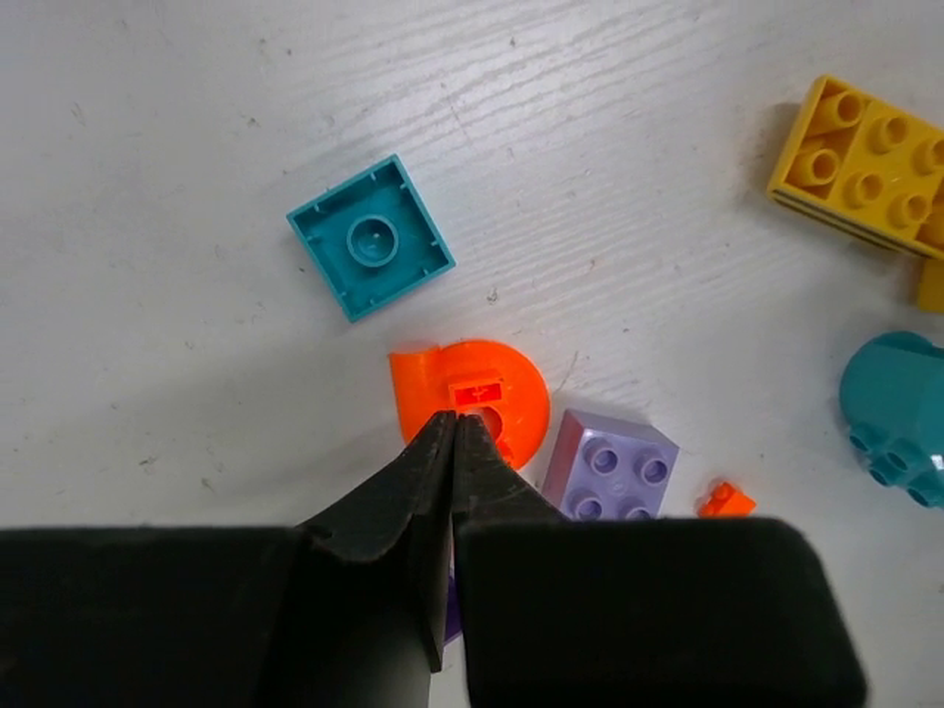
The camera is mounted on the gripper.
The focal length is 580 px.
Must the lime-yellow lego at (860,165) go left or right to be in the horizontal centre of the picture?
Answer:
Left.
Measured from the camera's view, what's the offset of the orange lego at (480,376) from the lime-yellow lego at (860,165) in left/right, up/down and forward/back?
Answer:
107 mm left, 60 mm down and 10 mm forward.
is the purple brick at (611,463) left or right of the lime-yellow lego at (860,165) in this picture?
Answer:
Left.
Does the lime-yellow lego at (860,165) need to move down or up in the image so that it reaches the purple brick at (611,463)?
Answer:
Down.
